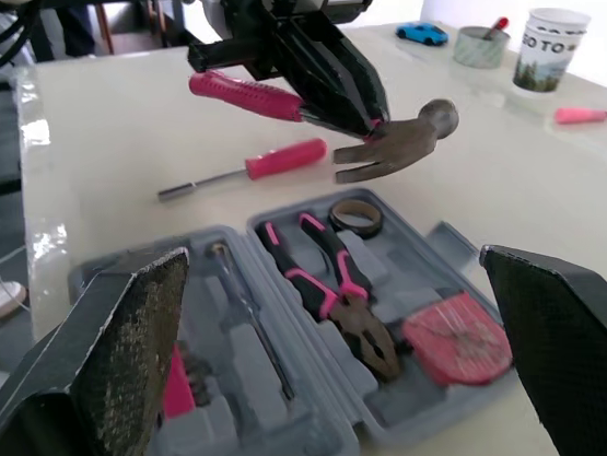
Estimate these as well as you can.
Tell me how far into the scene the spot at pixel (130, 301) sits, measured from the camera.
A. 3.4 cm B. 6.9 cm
B
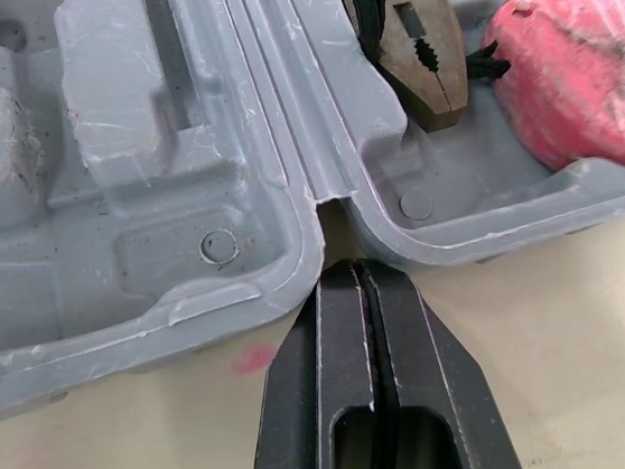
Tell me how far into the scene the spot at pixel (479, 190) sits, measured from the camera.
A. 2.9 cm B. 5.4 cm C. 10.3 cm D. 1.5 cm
C
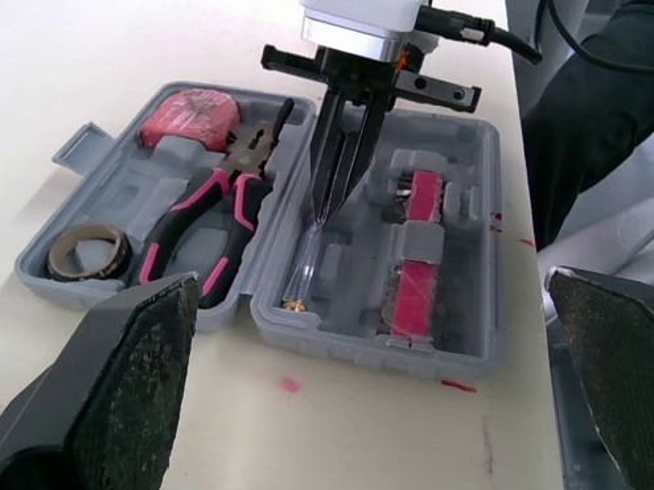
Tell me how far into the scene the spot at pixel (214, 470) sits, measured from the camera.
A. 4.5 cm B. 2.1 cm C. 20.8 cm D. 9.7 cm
C
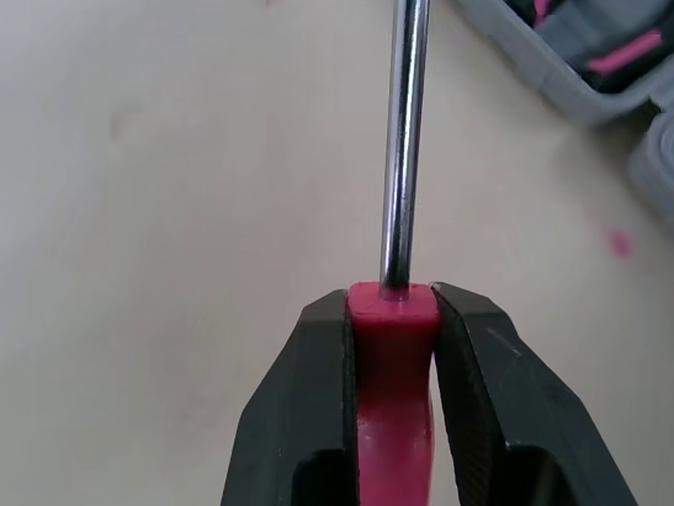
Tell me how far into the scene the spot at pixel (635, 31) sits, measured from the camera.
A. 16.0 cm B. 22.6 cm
A
